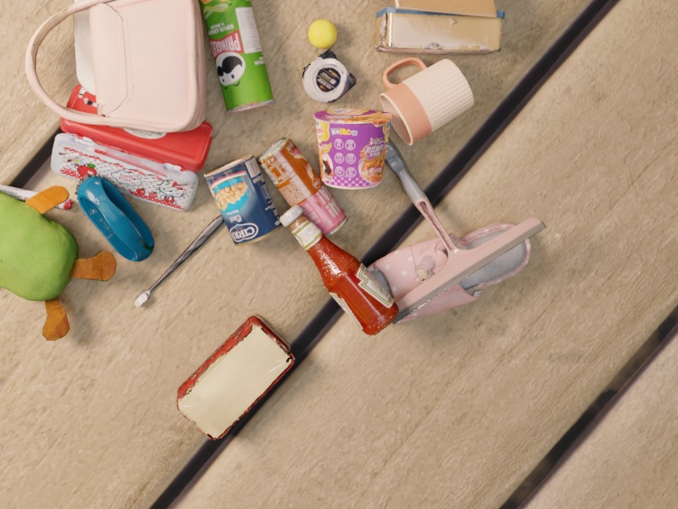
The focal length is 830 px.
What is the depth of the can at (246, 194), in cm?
115.2
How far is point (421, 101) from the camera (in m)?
1.128
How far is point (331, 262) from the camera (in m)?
1.105
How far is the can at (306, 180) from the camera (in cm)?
116.9
